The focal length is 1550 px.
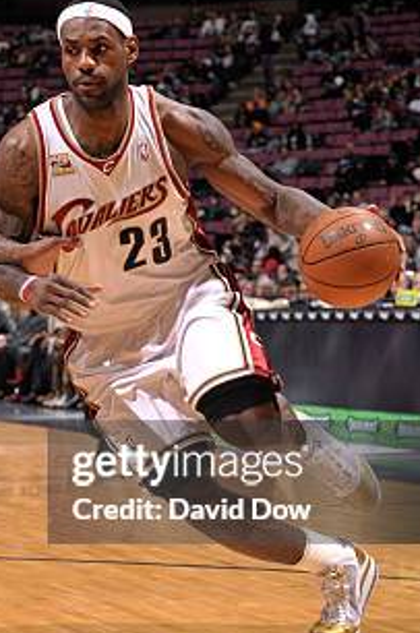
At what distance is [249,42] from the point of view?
27.3 m

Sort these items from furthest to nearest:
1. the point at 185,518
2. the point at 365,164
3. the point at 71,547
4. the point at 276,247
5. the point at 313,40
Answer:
the point at 313,40 → the point at 365,164 → the point at 276,247 → the point at 71,547 → the point at 185,518

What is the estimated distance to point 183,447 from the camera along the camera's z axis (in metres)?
4.47

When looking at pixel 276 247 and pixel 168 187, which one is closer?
pixel 168 187

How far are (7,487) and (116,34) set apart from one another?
4721 mm

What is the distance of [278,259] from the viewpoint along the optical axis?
16.7 meters

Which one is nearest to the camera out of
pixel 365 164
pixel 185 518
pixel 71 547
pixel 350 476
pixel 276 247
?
pixel 185 518

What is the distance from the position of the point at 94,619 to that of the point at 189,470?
2.74 feet

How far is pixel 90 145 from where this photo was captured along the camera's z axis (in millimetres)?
4543

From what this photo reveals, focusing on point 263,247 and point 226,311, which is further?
point 263,247

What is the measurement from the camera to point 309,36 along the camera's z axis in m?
26.6

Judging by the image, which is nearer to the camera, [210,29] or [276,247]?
[276,247]

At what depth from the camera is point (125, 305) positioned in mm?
4573

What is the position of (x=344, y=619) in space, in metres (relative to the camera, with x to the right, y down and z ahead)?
(0.39, 0.87, 4.49)

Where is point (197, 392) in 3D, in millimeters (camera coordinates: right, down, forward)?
(-35, 213, 4378)

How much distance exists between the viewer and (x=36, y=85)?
2735 cm

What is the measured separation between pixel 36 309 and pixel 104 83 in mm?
814

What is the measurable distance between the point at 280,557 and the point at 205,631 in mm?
421

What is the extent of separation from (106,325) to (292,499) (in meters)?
3.21

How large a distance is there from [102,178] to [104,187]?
0.03 meters

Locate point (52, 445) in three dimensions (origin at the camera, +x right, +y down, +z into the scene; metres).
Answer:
(-1.15, 0.94, 11.28)

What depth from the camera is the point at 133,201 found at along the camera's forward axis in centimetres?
455

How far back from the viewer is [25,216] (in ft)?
14.9
